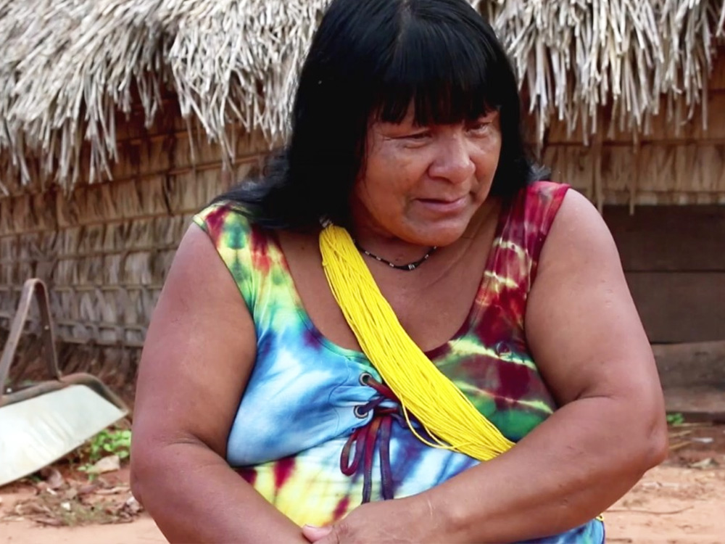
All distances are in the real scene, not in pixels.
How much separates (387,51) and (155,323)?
633 mm

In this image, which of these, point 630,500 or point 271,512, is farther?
point 630,500

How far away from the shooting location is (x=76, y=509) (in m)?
4.33

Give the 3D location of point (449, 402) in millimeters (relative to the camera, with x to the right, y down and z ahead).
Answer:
(151, 226, 1753)

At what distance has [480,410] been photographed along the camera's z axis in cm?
177

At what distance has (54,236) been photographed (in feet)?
25.6

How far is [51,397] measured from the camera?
519 centimetres

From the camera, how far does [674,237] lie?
5625 mm

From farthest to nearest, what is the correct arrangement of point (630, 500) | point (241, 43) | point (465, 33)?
1. point (241, 43)
2. point (630, 500)
3. point (465, 33)

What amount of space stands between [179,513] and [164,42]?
14.4ft

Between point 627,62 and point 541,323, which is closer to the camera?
point 541,323

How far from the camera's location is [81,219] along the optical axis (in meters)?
7.48

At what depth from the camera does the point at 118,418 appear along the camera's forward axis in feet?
17.9

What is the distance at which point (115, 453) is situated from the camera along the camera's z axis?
5227 millimetres

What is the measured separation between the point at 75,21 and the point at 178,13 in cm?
126

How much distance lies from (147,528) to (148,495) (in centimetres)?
247

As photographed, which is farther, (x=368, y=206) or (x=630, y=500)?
(x=630, y=500)

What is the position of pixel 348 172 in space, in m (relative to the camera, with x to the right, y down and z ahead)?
(-0.03, -0.18, 1.84)

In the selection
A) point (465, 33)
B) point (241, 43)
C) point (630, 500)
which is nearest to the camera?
point (465, 33)

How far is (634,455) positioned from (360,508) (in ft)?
1.50

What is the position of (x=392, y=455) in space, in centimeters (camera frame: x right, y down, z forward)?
(5, 32, 176)

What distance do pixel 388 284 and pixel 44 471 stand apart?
11.6 ft

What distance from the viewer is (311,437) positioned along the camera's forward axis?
178 centimetres
